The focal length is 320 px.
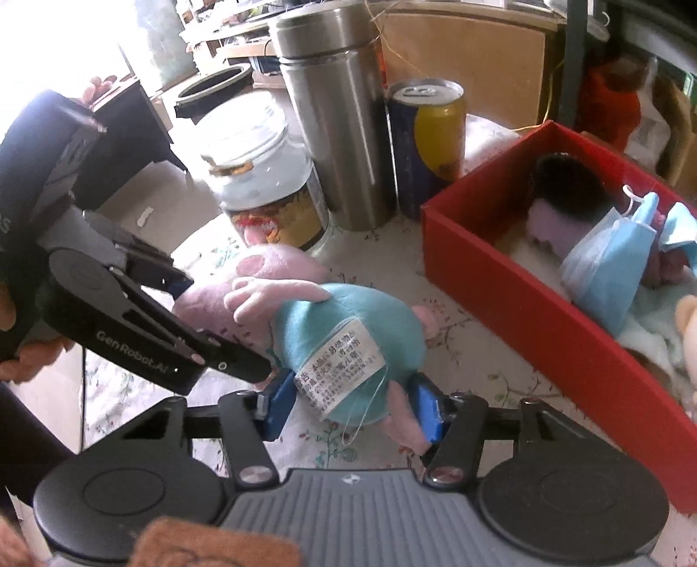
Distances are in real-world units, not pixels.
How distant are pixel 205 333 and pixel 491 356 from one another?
17.3 cm

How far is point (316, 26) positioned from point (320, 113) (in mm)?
64

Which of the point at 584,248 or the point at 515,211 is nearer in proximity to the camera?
the point at 584,248

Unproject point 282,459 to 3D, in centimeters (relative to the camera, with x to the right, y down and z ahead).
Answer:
(-4.4, 10.0, 19.0)

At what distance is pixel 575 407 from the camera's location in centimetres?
16.3

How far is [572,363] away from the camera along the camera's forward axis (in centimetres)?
14.7

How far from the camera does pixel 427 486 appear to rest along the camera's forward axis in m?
0.054

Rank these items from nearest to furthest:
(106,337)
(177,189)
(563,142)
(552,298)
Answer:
1. (106,337)
2. (552,298)
3. (563,142)
4. (177,189)

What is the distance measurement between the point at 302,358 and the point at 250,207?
0.393ft

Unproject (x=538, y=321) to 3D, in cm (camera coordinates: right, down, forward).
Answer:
(10.1, 1.0, 15.5)

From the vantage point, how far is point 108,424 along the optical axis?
0.227 metres

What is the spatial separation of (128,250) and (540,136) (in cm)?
32.8

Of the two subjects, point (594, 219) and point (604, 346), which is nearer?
point (604, 346)

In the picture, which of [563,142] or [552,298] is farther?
[563,142]

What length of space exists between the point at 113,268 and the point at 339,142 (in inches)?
6.52

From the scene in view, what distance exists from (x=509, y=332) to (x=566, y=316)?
54 mm

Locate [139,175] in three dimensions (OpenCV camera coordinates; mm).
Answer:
(-815, -491, 988)

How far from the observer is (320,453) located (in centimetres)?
18.8

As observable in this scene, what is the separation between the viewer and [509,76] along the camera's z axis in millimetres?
450

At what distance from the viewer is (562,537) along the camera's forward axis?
1.33 inches

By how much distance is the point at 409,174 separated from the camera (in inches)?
8.96

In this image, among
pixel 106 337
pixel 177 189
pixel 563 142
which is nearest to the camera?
pixel 106 337

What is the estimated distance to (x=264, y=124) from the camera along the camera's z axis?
6.95 inches
